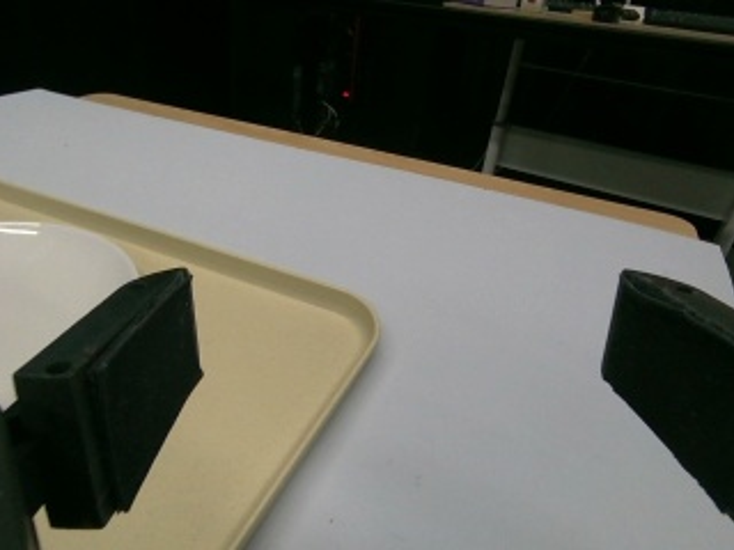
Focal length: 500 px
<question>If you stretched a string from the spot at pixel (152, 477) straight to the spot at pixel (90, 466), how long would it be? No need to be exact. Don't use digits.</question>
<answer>Fifteen centimetres.</answer>
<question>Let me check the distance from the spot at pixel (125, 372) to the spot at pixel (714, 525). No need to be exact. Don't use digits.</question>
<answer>Twenty-four centimetres.</answer>
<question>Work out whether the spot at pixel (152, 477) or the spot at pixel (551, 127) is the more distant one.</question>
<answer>The spot at pixel (551, 127).</answer>
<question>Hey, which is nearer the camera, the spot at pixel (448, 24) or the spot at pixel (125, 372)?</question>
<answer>The spot at pixel (125, 372).</answer>
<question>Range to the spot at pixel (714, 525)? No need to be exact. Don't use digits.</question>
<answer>Twenty centimetres.</answer>
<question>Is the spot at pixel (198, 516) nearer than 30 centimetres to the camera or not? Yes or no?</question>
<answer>Yes.</answer>
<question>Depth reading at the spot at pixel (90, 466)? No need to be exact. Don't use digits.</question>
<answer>Six centimetres.</answer>
